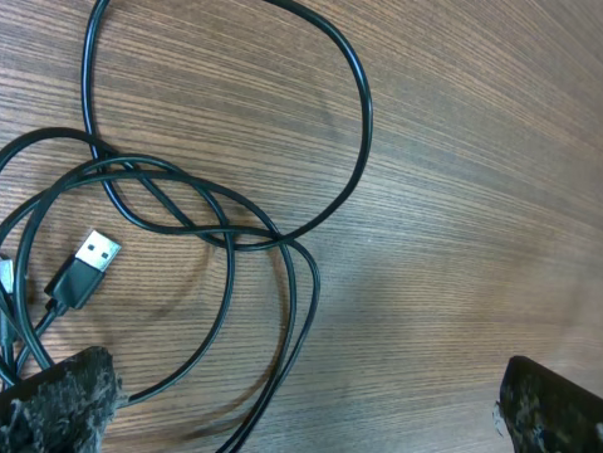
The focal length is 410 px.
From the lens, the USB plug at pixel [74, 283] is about 6 inches away.
